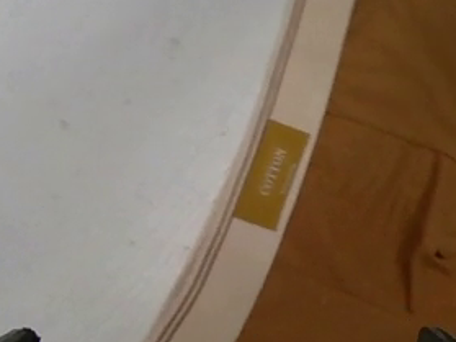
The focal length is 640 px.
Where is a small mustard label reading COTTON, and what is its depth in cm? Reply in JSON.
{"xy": [280, 151], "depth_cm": 34.0}
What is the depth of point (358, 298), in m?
0.326
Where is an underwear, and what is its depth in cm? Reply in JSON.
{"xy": [437, 172], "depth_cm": 34.6}
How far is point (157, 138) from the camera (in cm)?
33.4
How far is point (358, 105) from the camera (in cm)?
34.9
